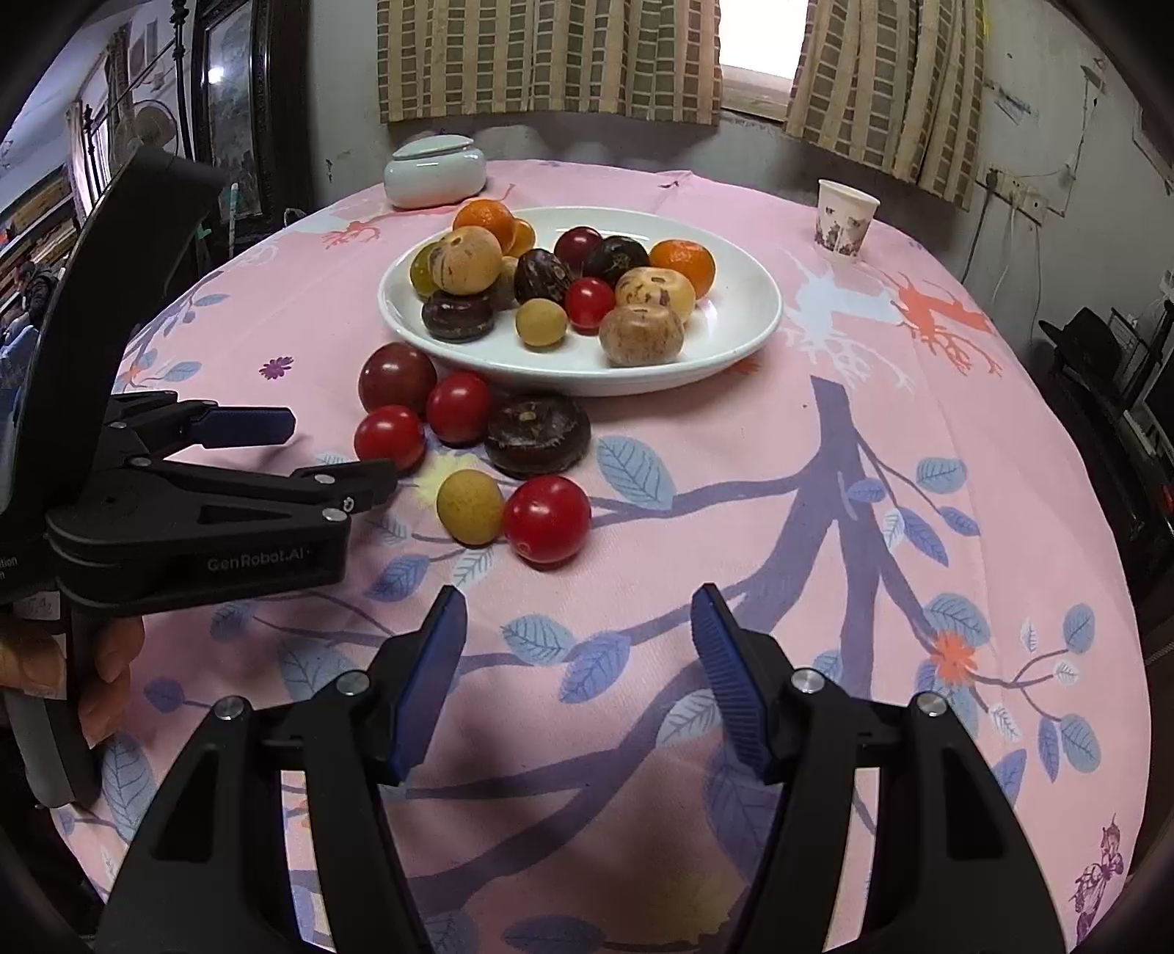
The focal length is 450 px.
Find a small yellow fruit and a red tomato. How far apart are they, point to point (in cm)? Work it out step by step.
Small yellow fruit: at (470, 505), depth ≈ 15.7 cm
Red tomato: at (548, 511), depth ≈ 15.0 cm
Gap in the image plane ≈ 2.8 cm
Depth gap = 15.7 − 15.0 = 0.7 cm
Total distance = √(gap in the image plane² + depth gap²) = √(2.8² + 0.7²) = 2.9 cm
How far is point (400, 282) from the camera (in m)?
0.263
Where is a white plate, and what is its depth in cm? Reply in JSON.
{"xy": [731, 323], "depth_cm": 26.2}
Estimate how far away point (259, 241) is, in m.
1.091
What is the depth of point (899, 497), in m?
0.184
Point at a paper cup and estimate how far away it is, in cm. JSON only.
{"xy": [845, 210], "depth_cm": 34.8}
